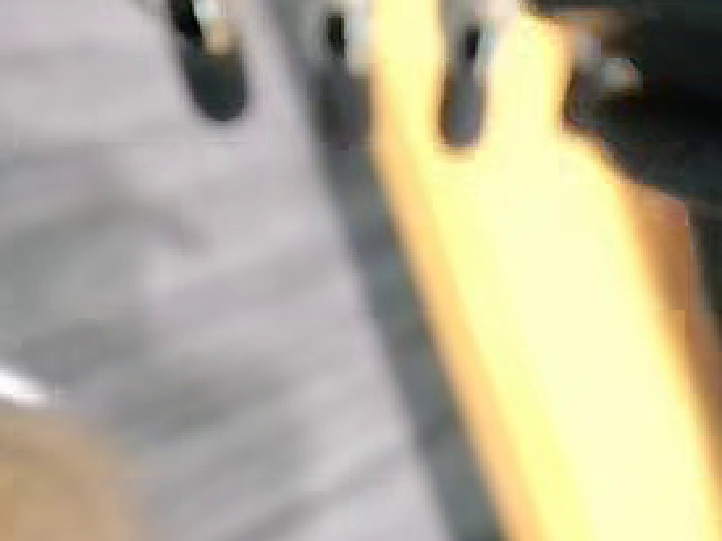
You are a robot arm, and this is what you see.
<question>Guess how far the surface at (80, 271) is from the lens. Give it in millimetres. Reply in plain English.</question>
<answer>Judging by eye, the surface at (80, 271) is 517 millimeters from the camera.</answer>
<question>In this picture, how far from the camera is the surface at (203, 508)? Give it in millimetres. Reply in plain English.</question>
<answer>The range from the camera to the surface at (203, 508) is 526 millimeters.</answer>
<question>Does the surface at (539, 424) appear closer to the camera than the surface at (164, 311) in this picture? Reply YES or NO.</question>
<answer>YES.</answer>
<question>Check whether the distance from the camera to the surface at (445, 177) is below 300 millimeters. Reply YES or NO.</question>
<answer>NO.</answer>
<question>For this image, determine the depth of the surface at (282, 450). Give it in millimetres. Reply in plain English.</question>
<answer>The surface at (282, 450) is at a depth of 562 millimeters.</answer>
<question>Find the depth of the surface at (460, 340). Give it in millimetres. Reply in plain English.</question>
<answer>The surface at (460, 340) has a depth from the camera of 467 millimeters.</answer>
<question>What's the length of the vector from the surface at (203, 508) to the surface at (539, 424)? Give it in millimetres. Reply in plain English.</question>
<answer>distance from the surface at (203, 508) to the surface at (539, 424) is roughly 230 millimeters</answer>
